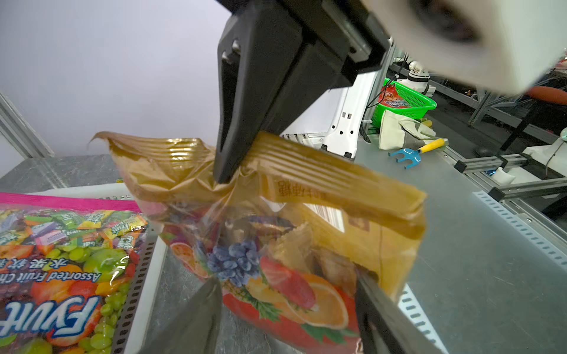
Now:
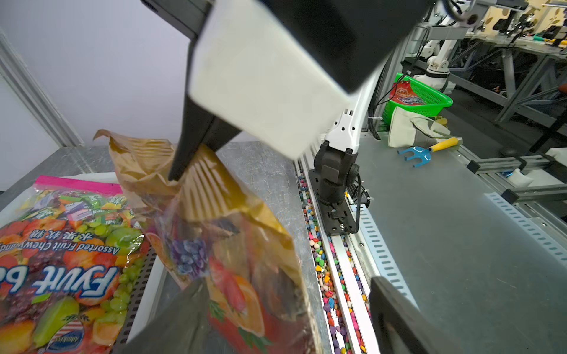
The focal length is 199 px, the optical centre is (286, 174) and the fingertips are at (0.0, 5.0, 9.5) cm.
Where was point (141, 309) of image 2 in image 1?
[131, 337]
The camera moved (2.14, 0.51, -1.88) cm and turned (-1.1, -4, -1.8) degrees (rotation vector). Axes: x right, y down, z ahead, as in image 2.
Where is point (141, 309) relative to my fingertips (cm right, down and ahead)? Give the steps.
In image 1: (131, 337)
Lens distortion: small
Without the rotation = (131, 337) rotated by (1.1, 4, 1.8) degrees = (150, 318)
Parallax in x = 150 - 141 = 9 px, too small to triangulate
Depth by eye ≈ 22.3 cm
Right of the camera ≈ -16.3 cm
Down from the camera ≈ 14.3 cm
Offset = (right, down, depth) - fingertips = (-16.3, 14.3, 22.3) - (0.0, 5.0, 9.5) = (-16.3, 9.3, 12.8) cm
Would closing now pinch that exact spot? no
